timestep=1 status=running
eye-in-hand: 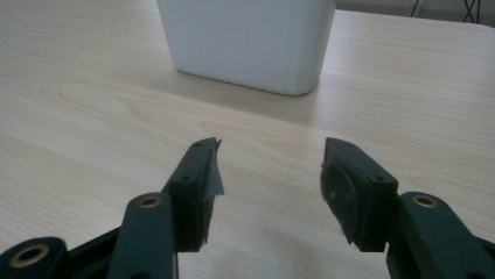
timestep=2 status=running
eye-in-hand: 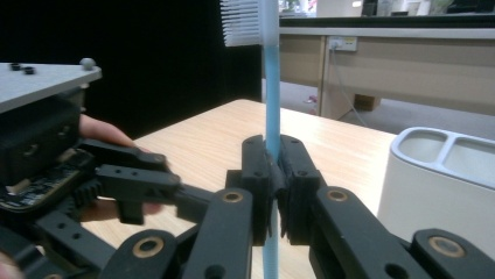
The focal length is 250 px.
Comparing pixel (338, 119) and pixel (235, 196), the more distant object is pixel (338, 119).
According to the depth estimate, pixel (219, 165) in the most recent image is 40.3 centimeters from the camera.
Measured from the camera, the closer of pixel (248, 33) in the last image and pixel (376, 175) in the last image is pixel (248, 33) in the last image.
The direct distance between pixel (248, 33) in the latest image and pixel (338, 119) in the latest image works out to 193.8 centimeters.
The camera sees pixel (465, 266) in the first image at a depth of 4.7 centimeters.
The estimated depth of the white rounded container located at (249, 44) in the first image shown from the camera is 20.2 centimeters.
